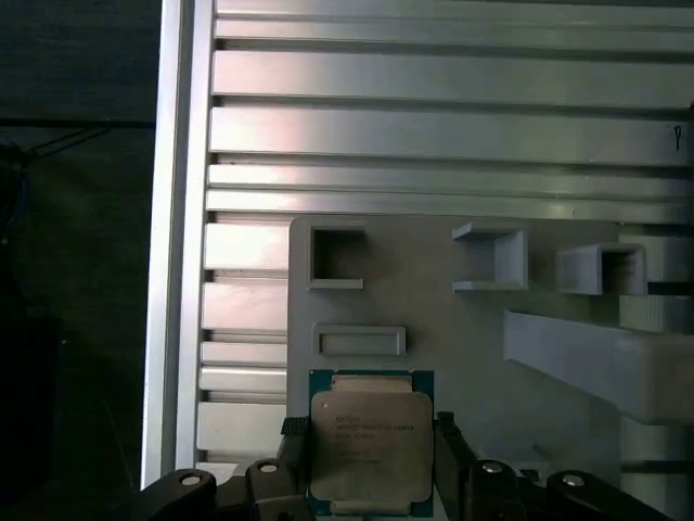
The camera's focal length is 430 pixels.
In a depth map where nearer surfaces are rendered brighter, which of the cpu or the shallow rectangular pocket would appear brighter?
Answer: the cpu
If the items were listed from top to bottom as they appear in the image, would the shallow rectangular pocket come before the cpu?
Answer: yes
If a sonar at the camera pinged, whose echo would come back first, the cpu or the shallow rectangular pocket?
Answer: the cpu
